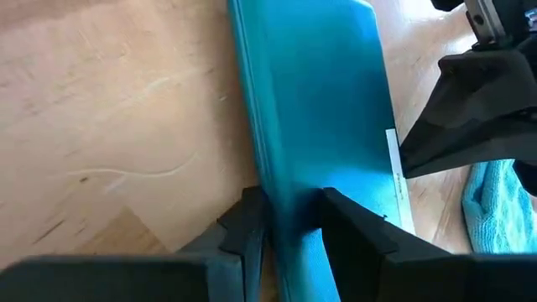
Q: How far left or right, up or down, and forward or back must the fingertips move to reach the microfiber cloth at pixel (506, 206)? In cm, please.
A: right: 16.7 cm, down: 5.2 cm, forward: 8.1 cm
